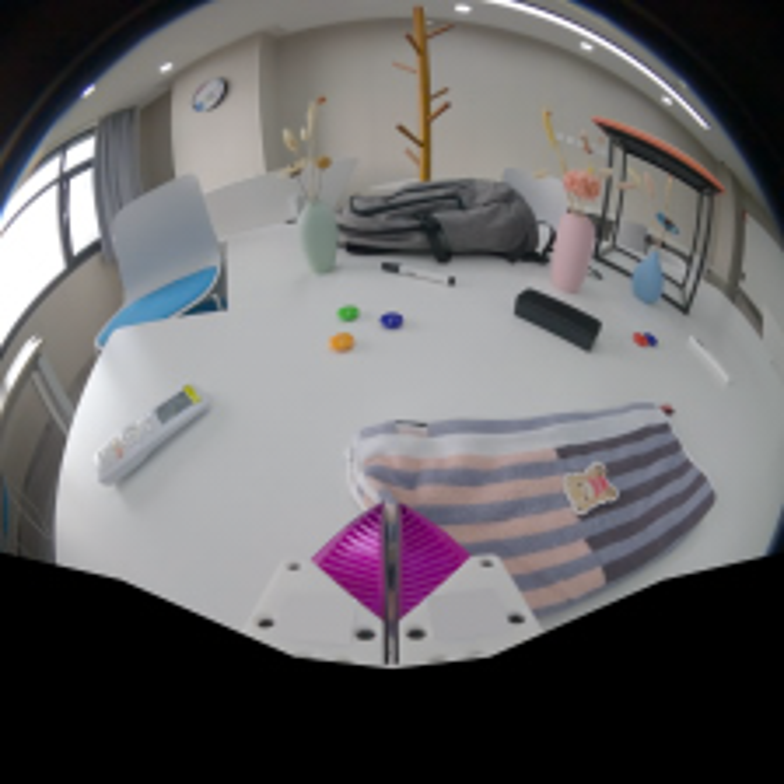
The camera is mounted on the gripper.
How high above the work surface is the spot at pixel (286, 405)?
about 0.0 in
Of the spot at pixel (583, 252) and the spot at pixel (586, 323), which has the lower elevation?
the spot at pixel (586, 323)
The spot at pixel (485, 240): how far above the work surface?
about 2.0 in
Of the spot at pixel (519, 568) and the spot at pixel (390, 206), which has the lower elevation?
the spot at pixel (519, 568)
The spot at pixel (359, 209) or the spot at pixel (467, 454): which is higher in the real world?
the spot at pixel (359, 209)
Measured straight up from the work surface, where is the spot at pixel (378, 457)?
about 0.6 in
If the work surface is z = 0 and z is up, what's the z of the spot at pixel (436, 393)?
about 0.0 in
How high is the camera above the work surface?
about 8.3 in
